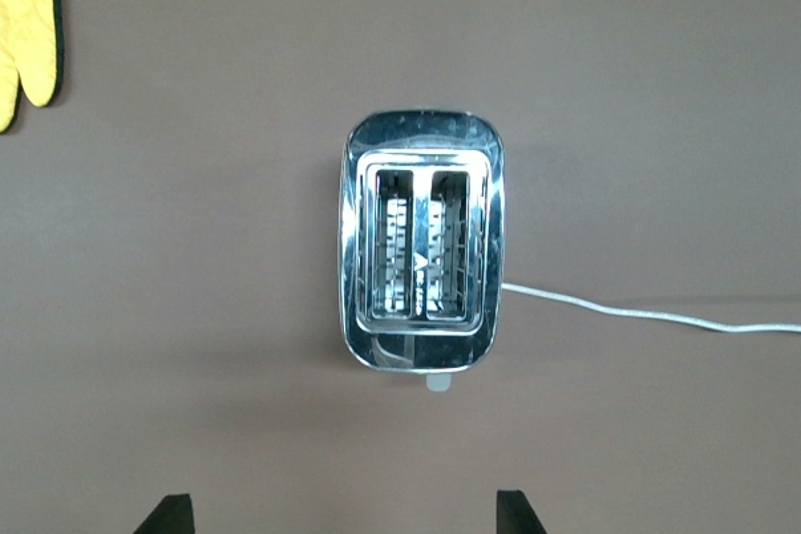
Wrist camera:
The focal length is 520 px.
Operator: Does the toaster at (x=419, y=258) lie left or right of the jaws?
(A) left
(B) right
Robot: B
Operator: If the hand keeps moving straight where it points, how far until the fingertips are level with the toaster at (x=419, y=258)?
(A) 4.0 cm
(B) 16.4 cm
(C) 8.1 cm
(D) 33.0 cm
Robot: D
